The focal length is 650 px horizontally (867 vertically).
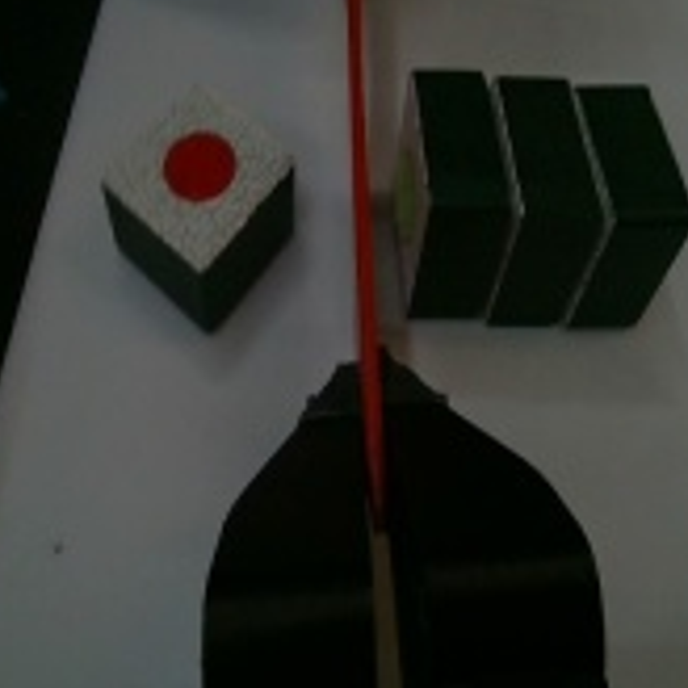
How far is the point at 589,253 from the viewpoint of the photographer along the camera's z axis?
0.505ft

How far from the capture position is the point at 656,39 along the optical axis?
0.23 metres

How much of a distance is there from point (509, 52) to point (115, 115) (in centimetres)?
13.1

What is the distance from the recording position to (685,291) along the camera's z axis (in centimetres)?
18.2

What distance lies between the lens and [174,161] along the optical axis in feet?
0.52

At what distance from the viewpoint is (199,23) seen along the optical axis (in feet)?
0.70

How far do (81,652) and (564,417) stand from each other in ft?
0.39

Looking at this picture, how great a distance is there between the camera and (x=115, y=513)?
14.6 cm

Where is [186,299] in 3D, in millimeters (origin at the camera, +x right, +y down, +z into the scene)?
(-39, -8, 162)

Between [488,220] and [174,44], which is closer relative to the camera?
[488,220]

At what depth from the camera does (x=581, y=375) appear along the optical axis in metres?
0.17

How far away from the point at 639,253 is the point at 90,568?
137 millimetres

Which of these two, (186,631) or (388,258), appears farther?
(388,258)

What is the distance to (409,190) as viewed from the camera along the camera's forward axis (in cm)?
16.5

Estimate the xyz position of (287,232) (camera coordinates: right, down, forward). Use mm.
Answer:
(-15, -23, 176)

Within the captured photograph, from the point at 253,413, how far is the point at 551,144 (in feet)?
0.28
